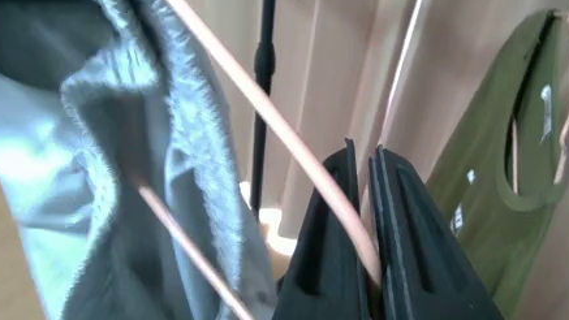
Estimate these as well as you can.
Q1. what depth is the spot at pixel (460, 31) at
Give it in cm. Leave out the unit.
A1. 70.3

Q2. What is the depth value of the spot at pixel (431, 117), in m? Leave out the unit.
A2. 0.826

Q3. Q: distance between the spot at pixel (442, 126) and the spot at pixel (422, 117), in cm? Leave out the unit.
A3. 4.4

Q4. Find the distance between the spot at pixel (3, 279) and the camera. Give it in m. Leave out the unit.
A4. 1.324

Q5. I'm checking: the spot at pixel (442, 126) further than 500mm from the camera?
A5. Yes.

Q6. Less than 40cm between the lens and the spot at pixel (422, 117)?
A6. No.

